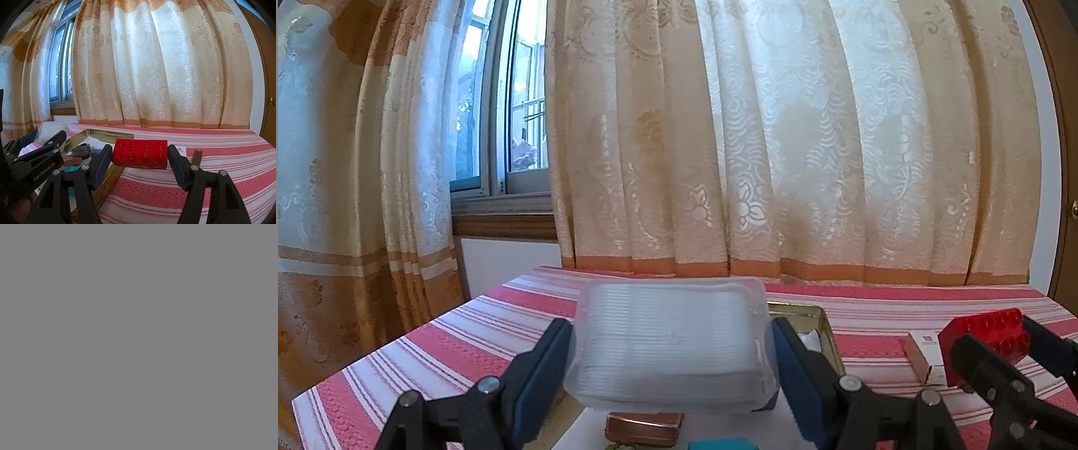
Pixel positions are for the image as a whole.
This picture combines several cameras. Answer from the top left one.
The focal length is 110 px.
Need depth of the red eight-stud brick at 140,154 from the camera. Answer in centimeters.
11 centimeters
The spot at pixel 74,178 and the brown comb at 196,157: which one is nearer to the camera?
the spot at pixel 74,178
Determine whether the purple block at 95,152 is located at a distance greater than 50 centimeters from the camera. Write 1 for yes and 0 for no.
0
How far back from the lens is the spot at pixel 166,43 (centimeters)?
39 centimeters
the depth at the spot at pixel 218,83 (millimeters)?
374 millimeters
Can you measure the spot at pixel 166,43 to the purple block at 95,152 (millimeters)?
518 millimeters
